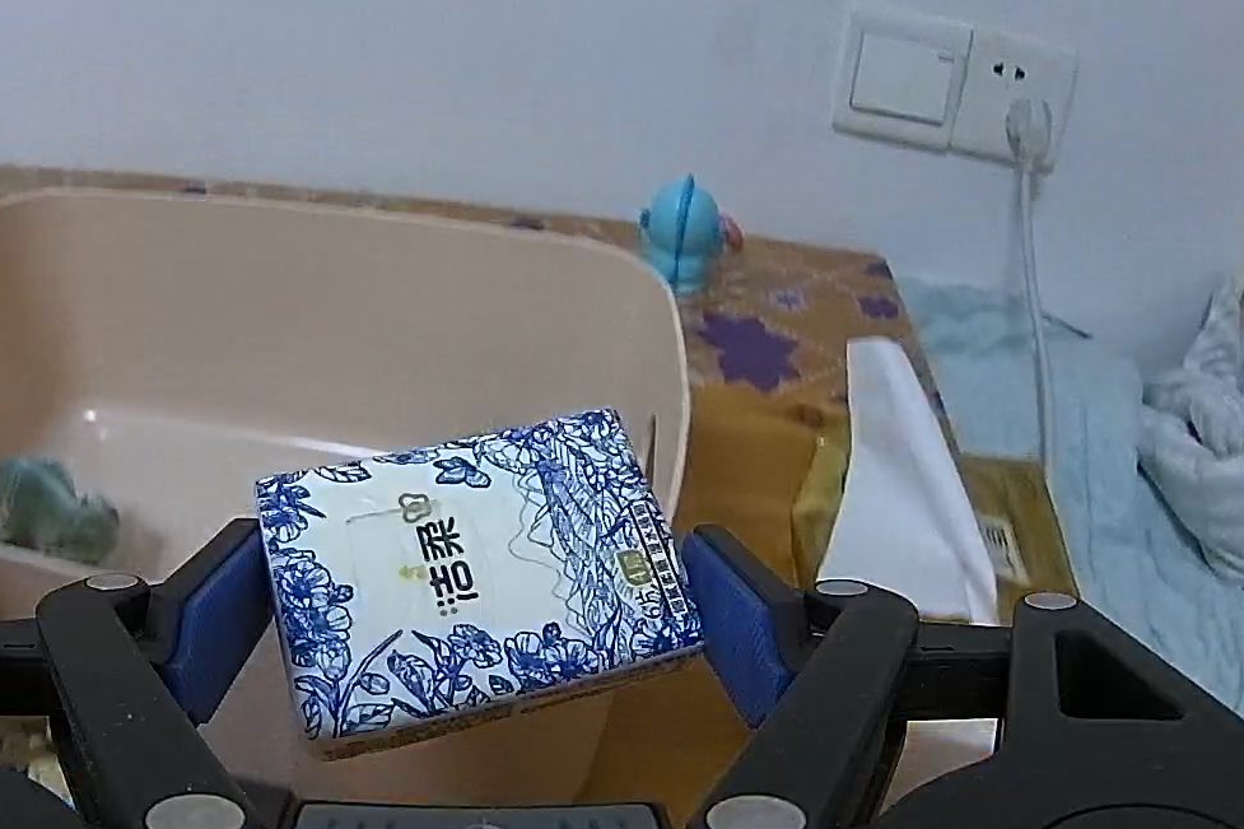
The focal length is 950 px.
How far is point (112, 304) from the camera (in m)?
0.415
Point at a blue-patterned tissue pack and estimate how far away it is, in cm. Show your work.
Position in the image: (478, 586)
Edge pixels: (276, 622), (672, 540)
Size in the image = sqrt((672 - 276)**2 + (622 - 540)**2) = 404 px
True size ~ 5.6 cm
Distance = focal length * true size / size in the image = 950 * 5.6 / 404 = 13.2 cm
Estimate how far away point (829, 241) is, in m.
0.652
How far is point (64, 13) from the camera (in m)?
0.654
